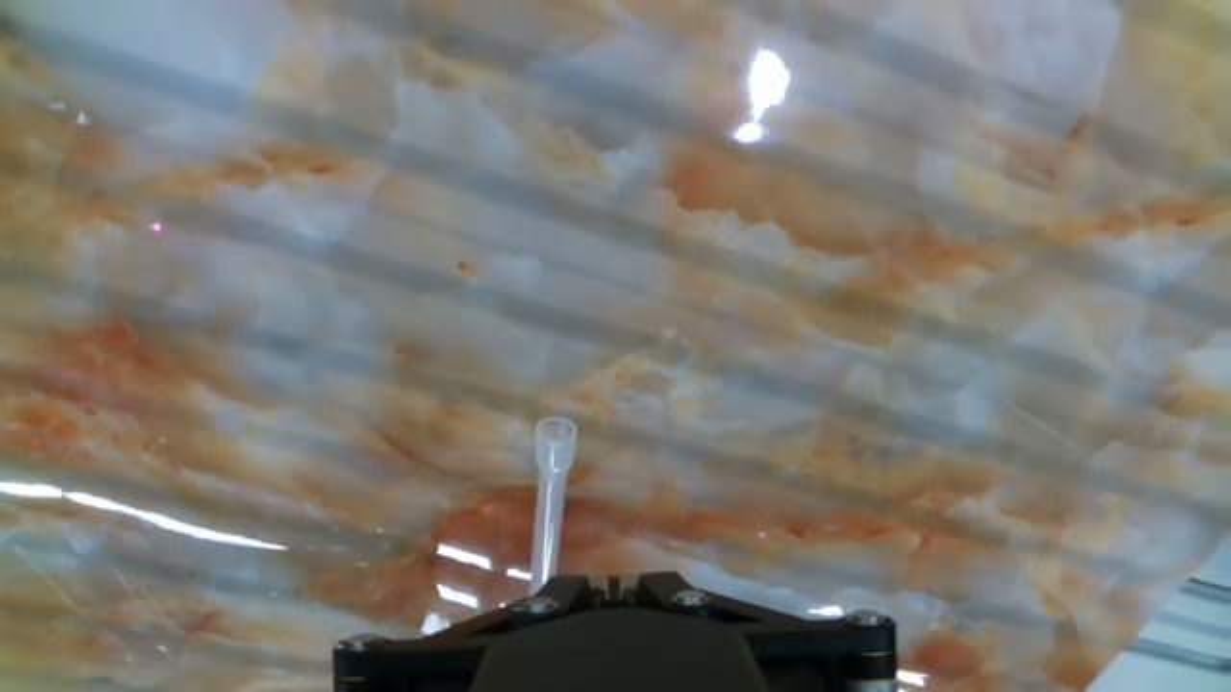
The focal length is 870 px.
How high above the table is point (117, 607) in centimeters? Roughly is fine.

Approximately 0 cm

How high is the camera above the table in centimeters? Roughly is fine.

Approximately 27 cm

